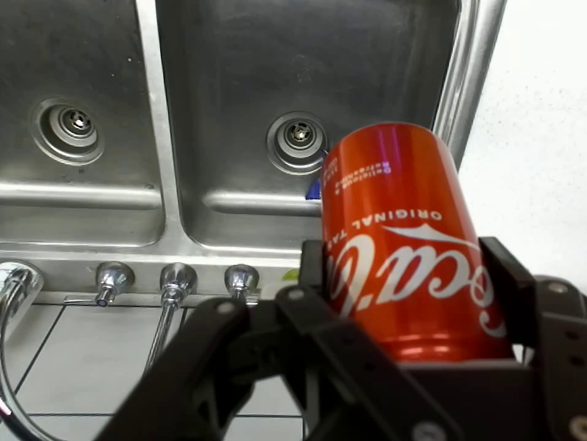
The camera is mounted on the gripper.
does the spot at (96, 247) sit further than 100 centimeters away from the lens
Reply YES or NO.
NO
